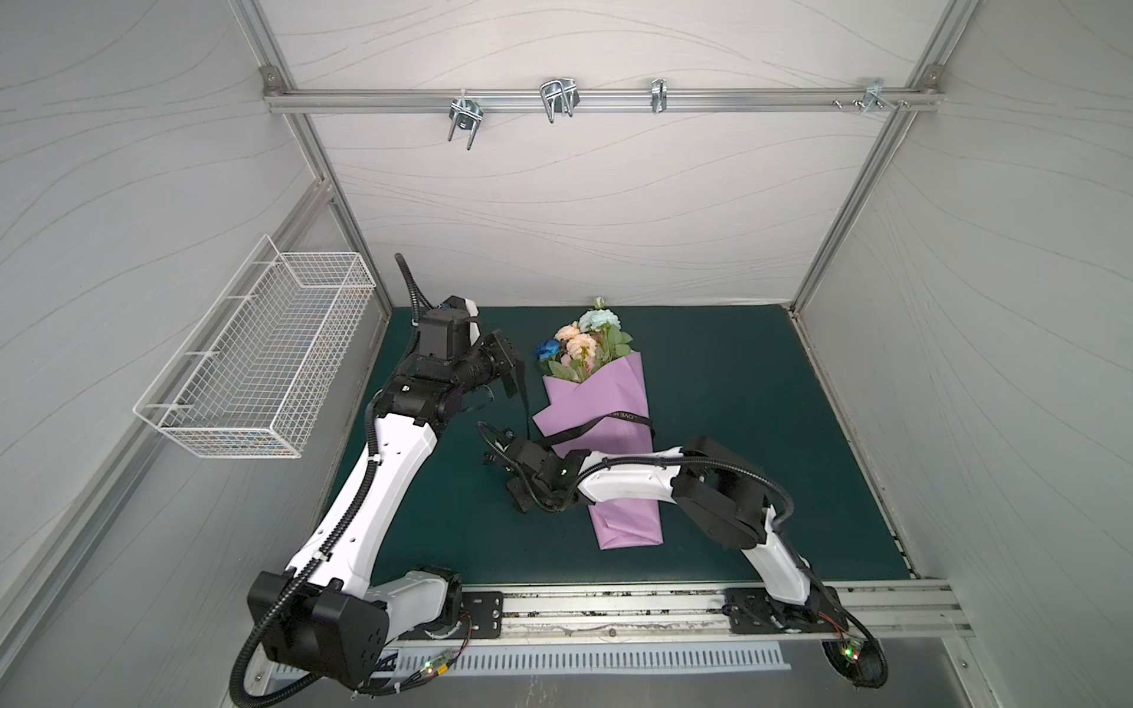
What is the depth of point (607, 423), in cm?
95.6
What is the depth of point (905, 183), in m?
0.889
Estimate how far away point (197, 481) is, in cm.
63.2
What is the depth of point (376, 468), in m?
0.457
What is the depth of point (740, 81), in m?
0.805
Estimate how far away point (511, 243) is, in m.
1.099
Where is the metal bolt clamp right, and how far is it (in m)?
(873, 92), 0.783 m
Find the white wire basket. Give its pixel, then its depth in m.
(282, 350), 0.727 m
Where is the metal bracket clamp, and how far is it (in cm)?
(659, 100), 79.8 cm
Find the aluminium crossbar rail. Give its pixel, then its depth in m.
(280, 101), 0.789 m
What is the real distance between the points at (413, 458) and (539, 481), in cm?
26.6
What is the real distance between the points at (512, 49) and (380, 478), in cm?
75.7
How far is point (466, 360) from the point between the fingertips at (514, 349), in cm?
15.9
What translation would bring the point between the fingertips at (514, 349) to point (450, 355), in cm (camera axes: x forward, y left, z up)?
-20.7, 5.3, -0.6
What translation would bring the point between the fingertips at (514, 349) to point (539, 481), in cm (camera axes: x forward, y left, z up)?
-7.0, -5.2, -21.4
